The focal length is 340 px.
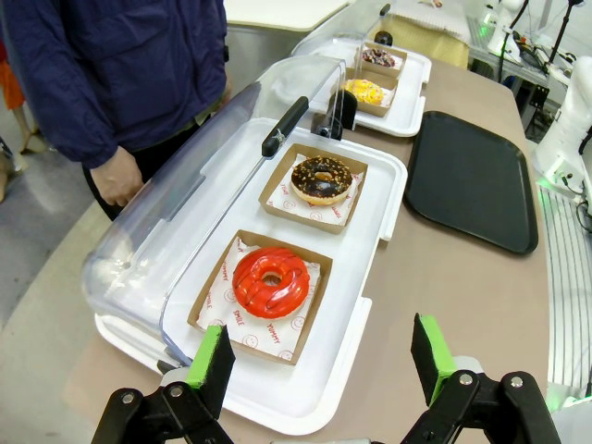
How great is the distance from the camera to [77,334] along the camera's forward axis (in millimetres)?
1141

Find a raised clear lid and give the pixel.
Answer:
[179,214]

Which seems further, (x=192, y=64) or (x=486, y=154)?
(x=486, y=154)

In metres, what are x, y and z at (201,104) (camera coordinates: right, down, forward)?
(-0.197, -0.254, 0.648)

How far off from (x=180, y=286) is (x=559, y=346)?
2.367 ft

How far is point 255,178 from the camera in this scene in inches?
21.13

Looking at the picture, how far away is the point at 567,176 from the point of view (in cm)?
75.2

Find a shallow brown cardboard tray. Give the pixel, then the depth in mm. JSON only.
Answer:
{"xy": [240, 343], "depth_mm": 359}

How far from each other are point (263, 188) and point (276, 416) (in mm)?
336

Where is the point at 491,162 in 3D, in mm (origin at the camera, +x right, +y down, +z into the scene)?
(410, -136, 613)

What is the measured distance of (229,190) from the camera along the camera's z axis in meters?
0.27

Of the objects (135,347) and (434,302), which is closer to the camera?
(135,347)

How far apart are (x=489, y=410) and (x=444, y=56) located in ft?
5.65

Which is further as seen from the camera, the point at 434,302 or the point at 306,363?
the point at 434,302

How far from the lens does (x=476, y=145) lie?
643mm

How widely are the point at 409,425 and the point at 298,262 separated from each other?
23.6 cm

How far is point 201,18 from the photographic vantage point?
537mm

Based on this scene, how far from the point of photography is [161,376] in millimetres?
344

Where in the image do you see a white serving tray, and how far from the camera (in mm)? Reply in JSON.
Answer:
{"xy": [325, 370], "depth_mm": 353}

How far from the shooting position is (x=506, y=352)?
0.37 m
